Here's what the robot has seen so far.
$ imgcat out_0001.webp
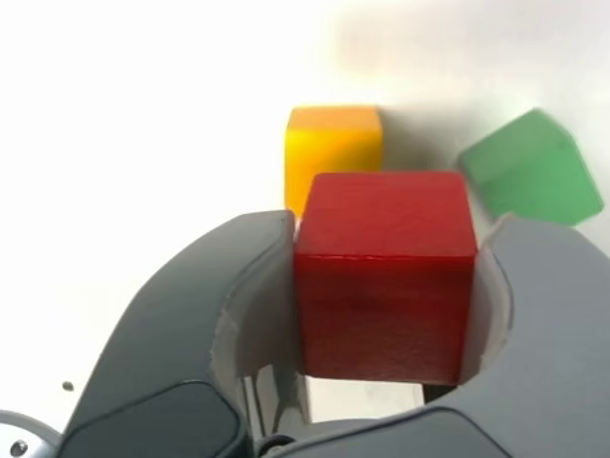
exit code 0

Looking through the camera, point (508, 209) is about 22 centimetres away.
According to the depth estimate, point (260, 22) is 23 centimetres from the camera.
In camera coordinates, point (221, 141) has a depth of 25 centimetres.
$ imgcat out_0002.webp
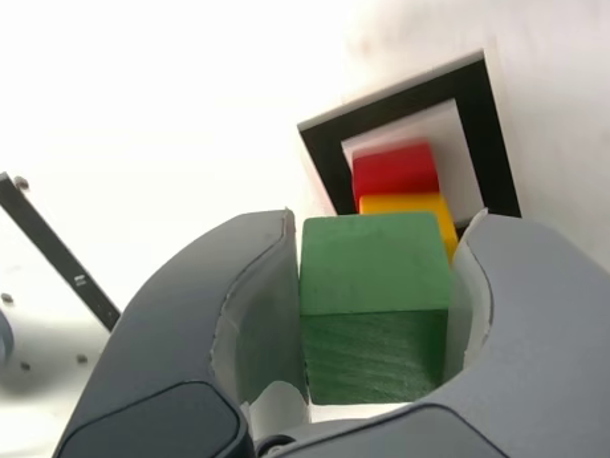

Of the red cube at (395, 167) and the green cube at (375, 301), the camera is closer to the green cube.
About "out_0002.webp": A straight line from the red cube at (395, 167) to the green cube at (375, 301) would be 15 centimetres long.
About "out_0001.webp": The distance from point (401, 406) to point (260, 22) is 24 centimetres.
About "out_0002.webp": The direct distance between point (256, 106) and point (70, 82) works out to 10 centimetres.
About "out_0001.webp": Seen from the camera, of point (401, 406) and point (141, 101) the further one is point (401, 406).
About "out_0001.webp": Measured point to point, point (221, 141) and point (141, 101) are 4 centimetres apart.
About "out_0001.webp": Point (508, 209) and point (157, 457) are 19 centimetres apart.
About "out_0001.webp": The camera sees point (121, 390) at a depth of 7 centimetres.
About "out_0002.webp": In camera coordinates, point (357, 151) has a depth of 28 centimetres.
